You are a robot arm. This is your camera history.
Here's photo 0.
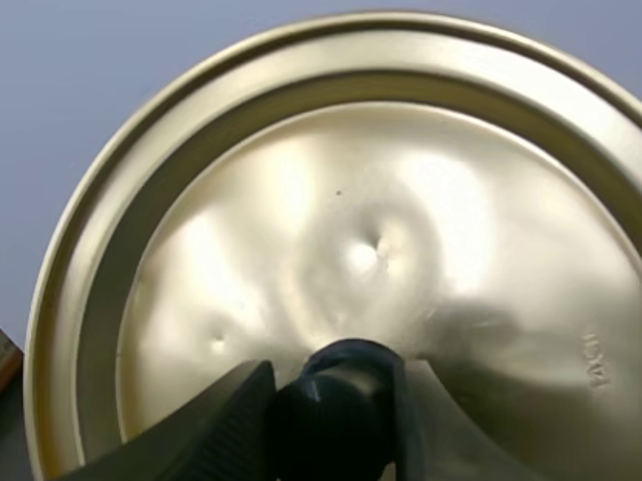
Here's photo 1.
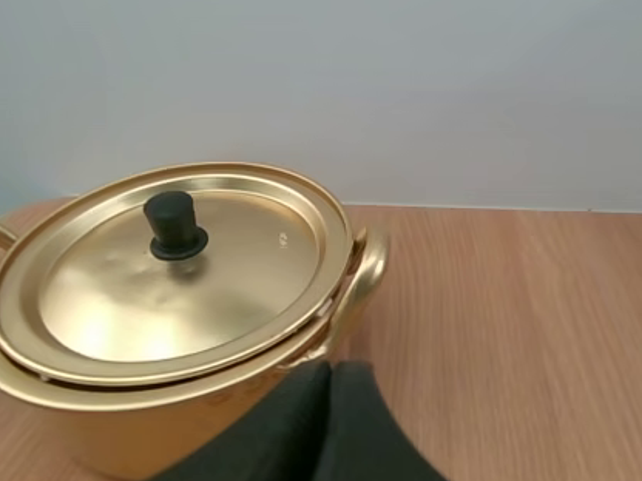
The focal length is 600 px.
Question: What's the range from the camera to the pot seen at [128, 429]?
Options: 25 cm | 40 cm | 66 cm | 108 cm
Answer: 25 cm

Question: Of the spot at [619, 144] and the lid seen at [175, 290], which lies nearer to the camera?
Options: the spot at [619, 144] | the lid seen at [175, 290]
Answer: the lid seen at [175, 290]

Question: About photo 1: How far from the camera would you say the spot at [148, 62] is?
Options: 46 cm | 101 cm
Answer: 46 cm

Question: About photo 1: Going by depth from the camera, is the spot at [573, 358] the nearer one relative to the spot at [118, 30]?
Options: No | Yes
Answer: Yes

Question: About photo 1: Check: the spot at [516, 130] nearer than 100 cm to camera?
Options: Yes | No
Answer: Yes

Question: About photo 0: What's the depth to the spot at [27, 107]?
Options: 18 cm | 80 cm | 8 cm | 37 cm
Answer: 37 cm

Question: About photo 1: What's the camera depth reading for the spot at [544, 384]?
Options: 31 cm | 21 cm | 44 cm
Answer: 31 cm

